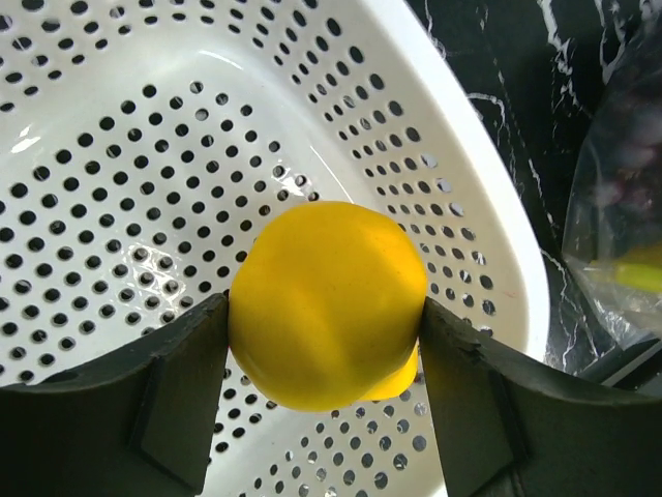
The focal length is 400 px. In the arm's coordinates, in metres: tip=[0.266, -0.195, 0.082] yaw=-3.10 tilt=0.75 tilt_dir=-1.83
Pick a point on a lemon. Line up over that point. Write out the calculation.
Lemon: at (326, 299)
Where the gripper would land: (327, 304)
Offset right in the picture ≈ -0.007 m
Offset up in the picture ≈ 0.008 m
Picture right, in the arm's axes = (cos(yaw), sin(yaw)) = (cos(-3.10), sin(-3.10)) = (-0.999, -0.042)
Picture up, in the arm's axes = (-sin(yaw), cos(yaw)) = (0.042, -0.999)
Move = offset right * picture right + offset up * picture up = -0.007 * (-0.999, -0.042) + 0.008 * (0.042, -0.999) = (0.007, -0.008) m
Goal = tip + move = (0.266, -0.195) + (0.007, -0.008) = (0.273, -0.203) m
Length of the move = sqrt(0.007^2 + (-0.008)^2) = 0.011 m
Lined up before moving (within 0.02 m)? 0.011 < 0.02, so yes
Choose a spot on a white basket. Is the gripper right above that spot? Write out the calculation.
White basket: at (445, 176)
Where the gripper would land: (327, 304)
Offset right in the picture ≈ 0.044 m
Offset up in the picture ≈ 0.047 m
Picture right, in the arm's axes = (cos(yaw), sin(yaw)) = (cos(-3.10), sin(-3.10)) = (-0.999, -0.042)
Picture up, in the arm's axes = (-sin(yaw), cos(yaw)) = (0.042, -0.999)
Move = offset right * picture right + offset up * picture up = 0.044 * (-0.999, -0.042) + 0.047 * (0.042, -0.999) = (-0.042, -0.049) m
Goal = tip + move = (0.266, -0.195) + (-0.042, -0.049) = (0.224, -0.244) m
Length of the move = sqrt((-0.042)^2 + (-0.049)^2) = 0.065 m
Lined up (within 0.02 m)? 0.065 >= 0.02, so no
